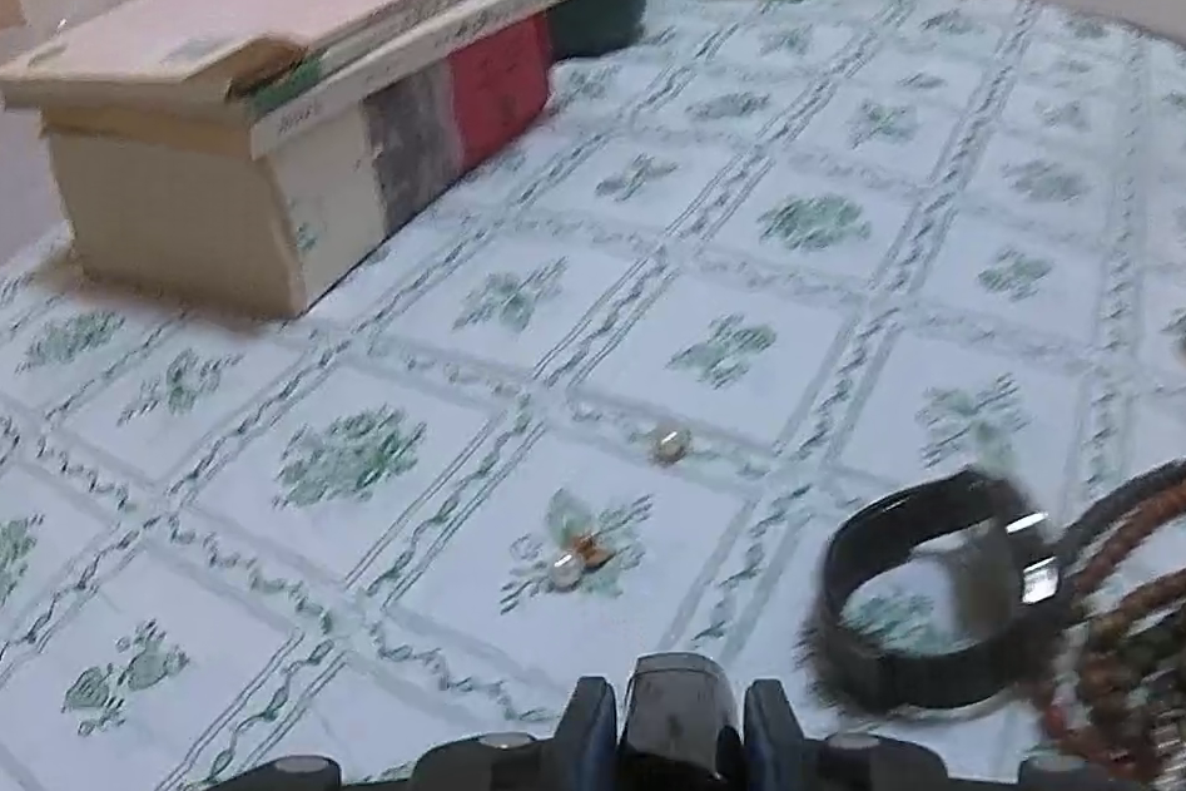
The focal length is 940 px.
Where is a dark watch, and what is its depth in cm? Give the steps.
Pixel: (1010, 534)
Endpoints: (816, 636), (1054, 559)
Span in pixels = sqrt((1054 - 816)**2 + (636 - 559)**2) = 250 px
Actual span ~ 6.0 cm
Depth = focal length * actual span / span in pixels = 940 * 6.0 / 250 = 22.6 cm
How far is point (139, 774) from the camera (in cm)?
19.5
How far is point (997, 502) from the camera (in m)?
0.222
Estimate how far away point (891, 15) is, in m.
0.581
